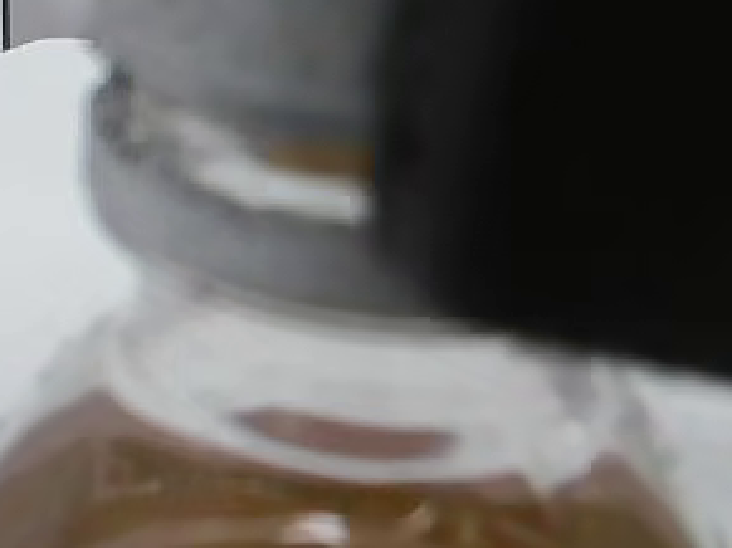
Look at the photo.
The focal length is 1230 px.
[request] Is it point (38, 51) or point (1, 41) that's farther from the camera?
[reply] Point (1, 41)
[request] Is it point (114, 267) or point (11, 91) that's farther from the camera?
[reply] Point (11, 91)
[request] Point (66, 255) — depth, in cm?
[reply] Approx. 46.1cm
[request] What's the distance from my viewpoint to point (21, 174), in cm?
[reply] Approx. 52.4cm
